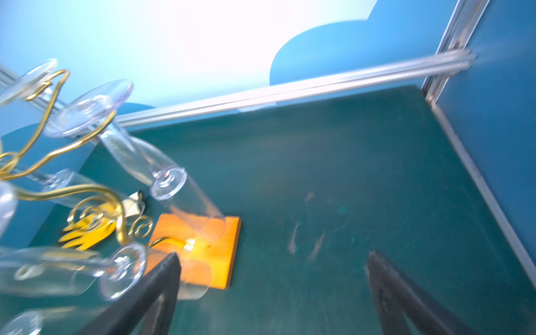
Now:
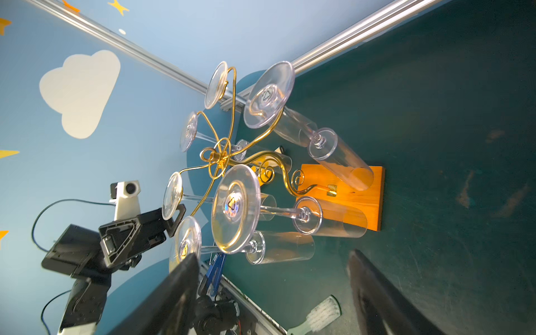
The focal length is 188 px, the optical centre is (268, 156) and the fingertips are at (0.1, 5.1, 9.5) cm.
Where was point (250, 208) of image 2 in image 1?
out of view
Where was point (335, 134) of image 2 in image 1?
[185, 174]
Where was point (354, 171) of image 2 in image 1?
[208, 221]
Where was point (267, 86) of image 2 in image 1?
[96, 97]
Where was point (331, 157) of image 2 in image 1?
[183, 202]
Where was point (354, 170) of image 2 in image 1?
[209, 221]
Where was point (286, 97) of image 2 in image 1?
[113, 108]
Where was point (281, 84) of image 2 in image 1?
[112, 94]
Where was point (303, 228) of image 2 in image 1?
[110, 291]
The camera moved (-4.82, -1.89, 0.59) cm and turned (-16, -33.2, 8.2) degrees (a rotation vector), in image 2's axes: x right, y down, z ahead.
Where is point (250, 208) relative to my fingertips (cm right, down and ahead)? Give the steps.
Match in image 1: out of view, so can't triangulate
Estimated depth ≈ 15.4 cm
Right of the camera ≈ -1.5 cm
Down from the camera ≈ 3.9 cm
Offset = (right, down, depth) - fingertips = (-1.5, 3.9, 15.4) - (0.1, 5.1, 9.5) = (-1.6, -1.2, 5.9) cm
Between the fingers? no
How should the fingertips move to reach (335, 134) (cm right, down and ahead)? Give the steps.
Match in image 1: (185, 174)
Lens distortion: small
Without the rotation = (185, 174) rotated by (16, 33.2, -8.2) degrees = (299, 124)
Shift in x = 299 - 335 = -36 px
Pixels from centre = 299 - 268 = 31 px
Depth = (focal length × move right - pixels from centre × move ahead) / shift = (188 × (-4.82) - 31 × 0.59) / (-36) = (-906.16 - 18.29) / (-36) = -924.45 / (-36) = 25.7 cm
Right of the camera ≈ 9.2 cm
Down from the camera ≈ -2.8 cm
Offset = (right, down, depth) - fingertips = (9.2, -2.8, 25.7) - (0.1, 5.1, 9.5) = (9.1, -7.9, 16.2) cm
Between the fingers? no
